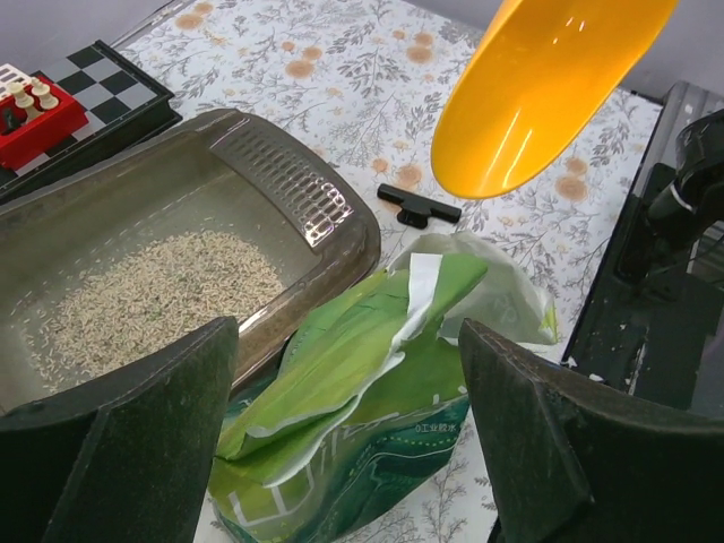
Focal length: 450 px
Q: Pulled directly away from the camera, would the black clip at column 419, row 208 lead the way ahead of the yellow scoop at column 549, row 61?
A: yes
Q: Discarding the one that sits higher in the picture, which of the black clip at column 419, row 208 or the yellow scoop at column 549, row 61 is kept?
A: the black clip
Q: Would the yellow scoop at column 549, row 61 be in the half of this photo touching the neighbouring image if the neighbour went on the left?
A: no
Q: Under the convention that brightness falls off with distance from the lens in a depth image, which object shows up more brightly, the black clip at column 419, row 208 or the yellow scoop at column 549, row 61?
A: the yellow scoop
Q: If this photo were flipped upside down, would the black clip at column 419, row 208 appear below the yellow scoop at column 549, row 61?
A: no
